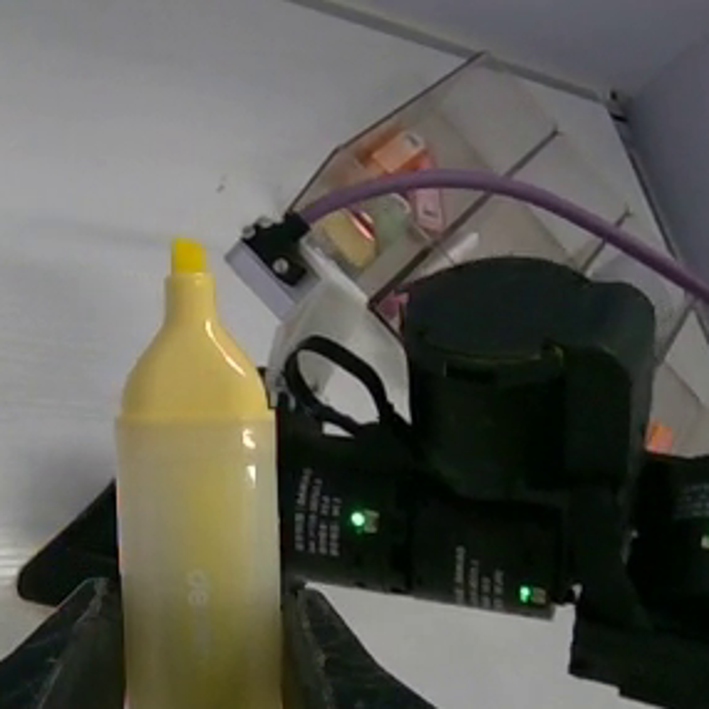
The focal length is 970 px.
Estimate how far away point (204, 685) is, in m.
0.133
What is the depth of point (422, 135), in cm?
71.4
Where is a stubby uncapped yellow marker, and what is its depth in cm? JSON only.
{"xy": [192, 437], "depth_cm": 12.7}
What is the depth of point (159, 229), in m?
0.547
